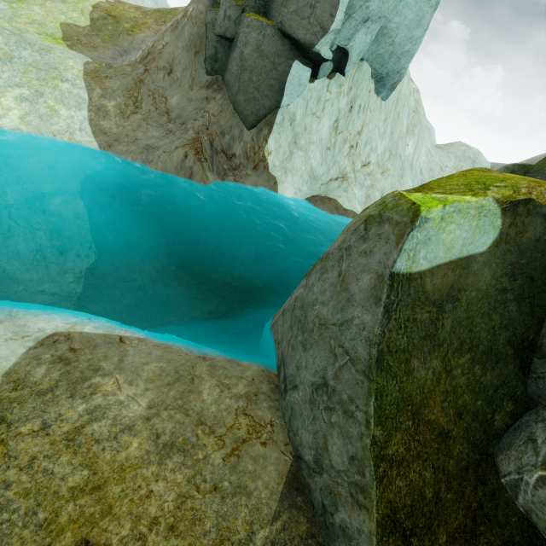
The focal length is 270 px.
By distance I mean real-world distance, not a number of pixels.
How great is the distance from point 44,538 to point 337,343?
192 inches

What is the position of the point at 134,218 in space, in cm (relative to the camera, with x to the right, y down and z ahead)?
(-778, -304, 1532)

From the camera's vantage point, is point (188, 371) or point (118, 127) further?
point (118, 127)

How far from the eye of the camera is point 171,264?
16.0 metres

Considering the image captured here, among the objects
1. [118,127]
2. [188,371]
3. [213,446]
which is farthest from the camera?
[118,127]

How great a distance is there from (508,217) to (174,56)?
20.6m

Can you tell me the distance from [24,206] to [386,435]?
16762mm

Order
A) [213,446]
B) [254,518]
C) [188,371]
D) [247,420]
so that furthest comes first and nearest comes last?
[188,371]
[247,420]
[213,446]
[254,518]

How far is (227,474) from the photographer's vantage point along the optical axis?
4.74 meters

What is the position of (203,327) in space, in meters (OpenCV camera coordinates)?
(-3.04, 2.37, 11.93)

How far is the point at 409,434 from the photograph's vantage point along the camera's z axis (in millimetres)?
4117

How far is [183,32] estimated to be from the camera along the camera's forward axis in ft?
55.6

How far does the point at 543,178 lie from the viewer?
17.0 feet

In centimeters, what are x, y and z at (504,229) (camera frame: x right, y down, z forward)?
(353, -66, 416)

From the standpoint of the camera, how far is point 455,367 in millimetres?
4250

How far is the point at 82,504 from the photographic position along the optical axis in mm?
3904

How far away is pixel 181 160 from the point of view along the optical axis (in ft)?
50.1

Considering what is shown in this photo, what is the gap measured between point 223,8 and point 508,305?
1947 centimetres

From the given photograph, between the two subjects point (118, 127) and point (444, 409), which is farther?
point (118, 127)

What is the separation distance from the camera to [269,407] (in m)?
5.97

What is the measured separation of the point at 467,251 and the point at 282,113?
57.6ft

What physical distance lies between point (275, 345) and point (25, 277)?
40.0 feet

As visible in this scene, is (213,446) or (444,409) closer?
(444,409)
